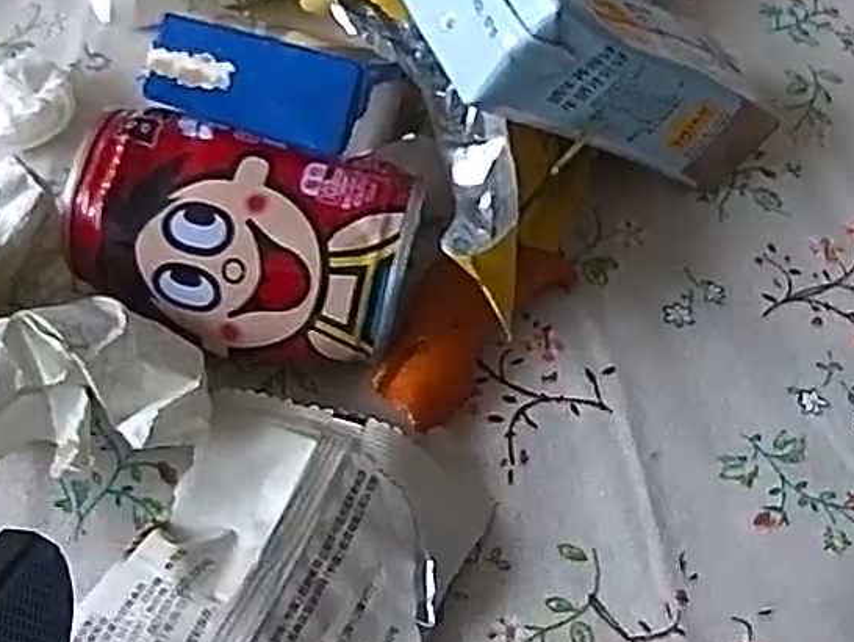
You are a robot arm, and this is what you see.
- How far off is the silver-white wrapper @ (x=276, y=603) from whoever took this picture in centimeters?
= 17.7
- Where in the image can you see the light-blue carton?
= (x=588, y=47)
- Point to a red cartoon can, then give the depth in centimeters.
= (x=244, y=254), 20.6 centimetres
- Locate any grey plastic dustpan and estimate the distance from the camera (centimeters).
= not found
